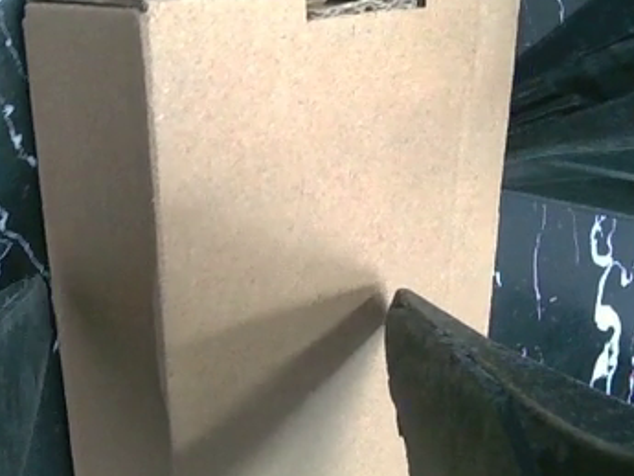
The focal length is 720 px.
> in the picture how much farther away the point at (85, 340) is than the point at (465, 342)
Report lengths in centimeters.
3.2
> in the picture how much farther away the point at (331, 181) is than the point at (208, 81)
Report lengths in centimeters.
2.4
> Can you measure the point at (171, 440) to the point at (85, 340)? Report lengths in centimeters.
3.2
> What is the distance between the camera and the point at (201, 223)? Report lengths in centimeters.
11.7
> Please report the distance between the lens and the point at (17, 329). Report lengths in centimeters.
12.2
> Is the point at (171, 440) more than 18 cm from where the picture was taken?
no
